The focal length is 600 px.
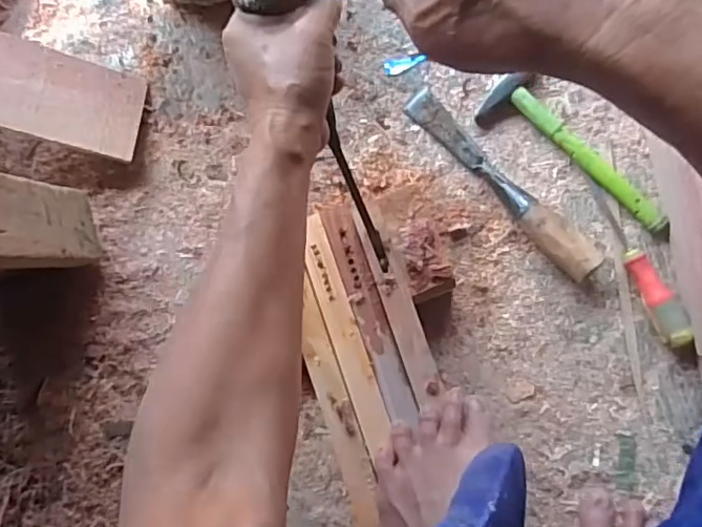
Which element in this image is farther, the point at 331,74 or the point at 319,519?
the point at 319,519

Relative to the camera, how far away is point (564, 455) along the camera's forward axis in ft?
2.11

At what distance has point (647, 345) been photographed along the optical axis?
0.65 m

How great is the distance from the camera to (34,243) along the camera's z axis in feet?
1.74

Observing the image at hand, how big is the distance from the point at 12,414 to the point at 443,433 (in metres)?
0.47

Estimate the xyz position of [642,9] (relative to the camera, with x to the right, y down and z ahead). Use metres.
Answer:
(0.091, -0.079, 0.186)

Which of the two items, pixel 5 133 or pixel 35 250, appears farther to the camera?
pixel 5 133

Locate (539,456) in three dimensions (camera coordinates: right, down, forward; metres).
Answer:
(0.203, 0.207, 0.644)

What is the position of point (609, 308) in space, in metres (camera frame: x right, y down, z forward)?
(0.283, 0.049, 0.656)

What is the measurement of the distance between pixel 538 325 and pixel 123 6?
0.63m

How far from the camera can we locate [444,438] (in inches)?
20.16

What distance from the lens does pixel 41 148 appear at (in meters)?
0.72

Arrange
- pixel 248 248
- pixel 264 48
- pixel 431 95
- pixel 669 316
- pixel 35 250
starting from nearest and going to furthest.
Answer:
pixel 248 248, pixel 264 48, pixel 35 250, pixel 669 316, pixel 431 95

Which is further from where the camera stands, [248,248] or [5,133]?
[5,133]

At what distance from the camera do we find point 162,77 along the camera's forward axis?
2.374 ft

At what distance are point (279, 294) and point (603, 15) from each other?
0.23 meters

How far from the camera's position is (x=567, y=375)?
65.6cm

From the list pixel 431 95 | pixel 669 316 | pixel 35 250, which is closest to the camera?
pixel 35 250

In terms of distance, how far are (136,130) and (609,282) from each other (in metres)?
0.56

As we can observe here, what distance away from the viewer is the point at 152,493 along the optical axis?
0.28m

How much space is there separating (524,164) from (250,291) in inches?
17.42

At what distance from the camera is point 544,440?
0.65 m

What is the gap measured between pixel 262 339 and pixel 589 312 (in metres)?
0.45
